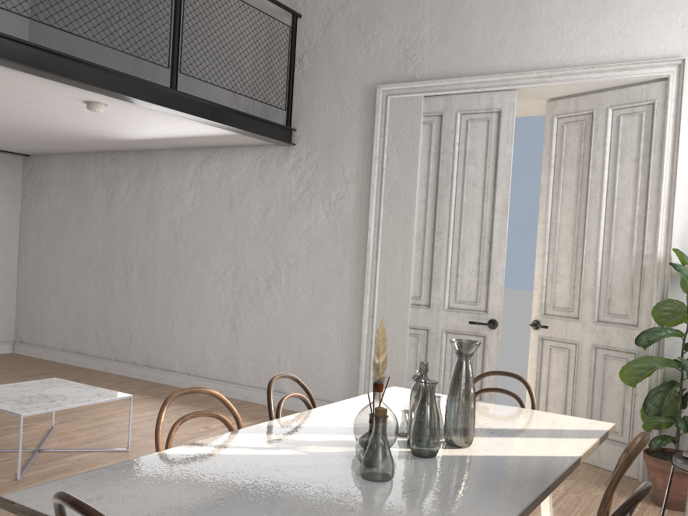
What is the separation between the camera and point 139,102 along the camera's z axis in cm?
491

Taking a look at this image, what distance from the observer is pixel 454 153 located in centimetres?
564

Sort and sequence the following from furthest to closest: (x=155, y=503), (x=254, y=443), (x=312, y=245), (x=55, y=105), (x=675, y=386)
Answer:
(x=312, y=245), (x=55, y=105), (x=675, y=386), (x=254, y=443), (x=155, y=503)

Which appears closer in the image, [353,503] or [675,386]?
[353,503]

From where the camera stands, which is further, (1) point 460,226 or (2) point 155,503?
(1) point 460,226

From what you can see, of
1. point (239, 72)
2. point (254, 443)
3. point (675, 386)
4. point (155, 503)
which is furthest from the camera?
point (239, 72)

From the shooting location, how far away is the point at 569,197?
5.46 m

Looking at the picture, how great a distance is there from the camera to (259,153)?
262 inches

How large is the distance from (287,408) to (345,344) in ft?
2.86

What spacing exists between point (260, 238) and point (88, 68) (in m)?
2.51

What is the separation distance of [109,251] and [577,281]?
504cm

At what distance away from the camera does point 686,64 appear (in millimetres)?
4728

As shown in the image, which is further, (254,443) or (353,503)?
(254,443)

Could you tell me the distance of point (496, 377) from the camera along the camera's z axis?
17.7 ft

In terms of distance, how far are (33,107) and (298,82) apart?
2.31m

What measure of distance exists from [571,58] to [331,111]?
2100 millimetres

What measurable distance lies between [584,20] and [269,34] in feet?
8.51

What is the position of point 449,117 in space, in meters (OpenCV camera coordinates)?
(0.86, -1.15, 5.68)

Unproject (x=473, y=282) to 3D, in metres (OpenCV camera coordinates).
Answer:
(1.04, 0.20, 5.55)

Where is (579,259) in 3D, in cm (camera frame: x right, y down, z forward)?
(182, 1, 536)

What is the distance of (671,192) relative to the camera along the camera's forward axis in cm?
477

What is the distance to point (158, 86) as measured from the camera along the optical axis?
196 inches

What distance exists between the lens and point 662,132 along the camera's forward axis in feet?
15.9
